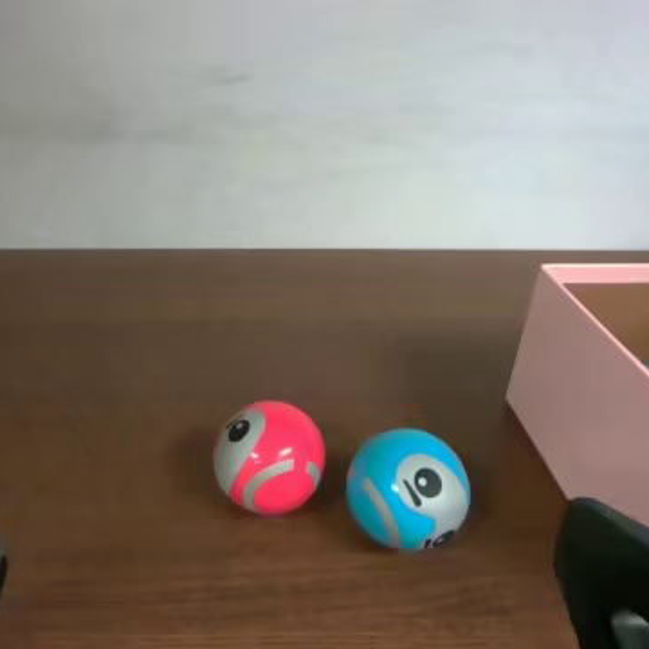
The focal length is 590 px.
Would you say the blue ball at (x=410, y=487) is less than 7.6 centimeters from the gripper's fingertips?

nope

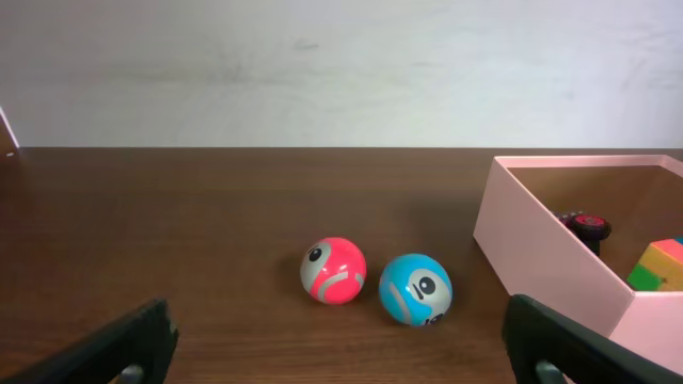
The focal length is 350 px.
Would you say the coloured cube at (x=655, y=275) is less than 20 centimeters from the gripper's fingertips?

nope

